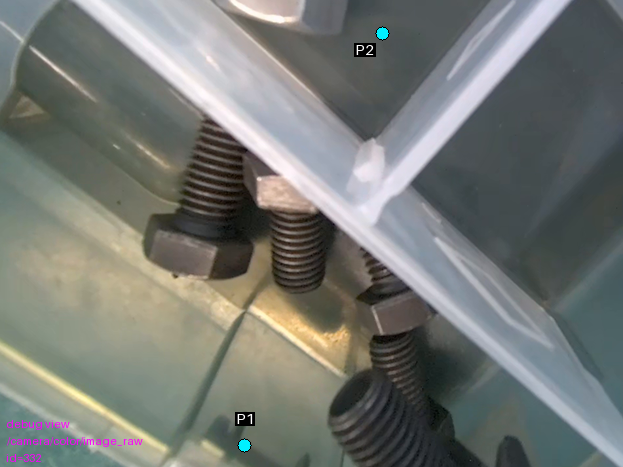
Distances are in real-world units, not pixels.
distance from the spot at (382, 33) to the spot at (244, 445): 9 cm
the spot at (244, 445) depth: 10 cm
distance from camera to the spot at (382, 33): 10 cm
